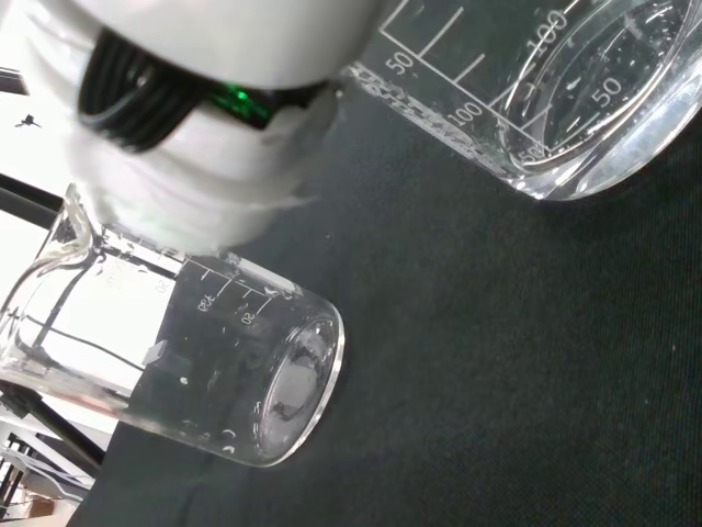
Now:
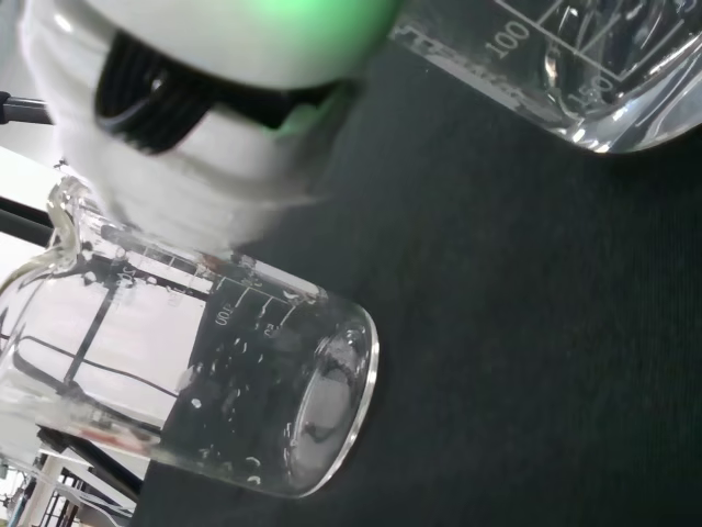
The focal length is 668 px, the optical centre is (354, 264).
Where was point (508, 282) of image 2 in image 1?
[456, 295]
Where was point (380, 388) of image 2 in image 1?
[343, 375]
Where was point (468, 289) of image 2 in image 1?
[423, 297]
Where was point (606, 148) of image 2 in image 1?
[541, 197]
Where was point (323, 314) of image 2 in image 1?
[296, 308]
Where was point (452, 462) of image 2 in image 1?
[400, 440]
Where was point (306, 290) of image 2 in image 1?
[284, 286]
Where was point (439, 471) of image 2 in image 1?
[389, 447]
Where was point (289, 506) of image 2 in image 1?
[254, 474]
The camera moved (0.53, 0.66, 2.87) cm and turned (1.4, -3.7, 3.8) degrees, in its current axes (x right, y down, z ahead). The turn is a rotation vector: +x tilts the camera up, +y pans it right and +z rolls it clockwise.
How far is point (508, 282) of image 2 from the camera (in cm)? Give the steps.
Match in image 1: (456, 295)
Lens distortion: small
Corrected for the turn = (456, 295) rotated by (-1.4, 3.7, -3.8) degrees = (503, 303)
Disparity in y = 303 − 282 = 21 px
Pixels from centre = 303 − 264 = 39 px
Depth = (focal length × move down − pixels from centre × move ahead) ÷ disparity = (668 × 0.66 − 39 × 2.87) ÷ 21 = (440.88 − 111.93) ÷ 21 = 328.95 ÷ 21 = 15.7 cm
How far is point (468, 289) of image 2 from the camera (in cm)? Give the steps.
Match in image 1: (423, 297)
Lens distortion: small
Corrected for the turn = (423, 297) rotated by (-1.4, 3.7, -3.8) degrees = (470, 308)
Disparity in y = 308 − 289 = 19 px
Pixels from centre = 308 − 264 = 44 px
Depth = (focal length × move down − pixels from centre × move ahead) ÷ disparity = (668 × 0.66 − 44 × 2.87) ÷ 19 = (440.88 − 126.28) ÷ 19 = 314.6 ÷ 19 = 16.6 cm
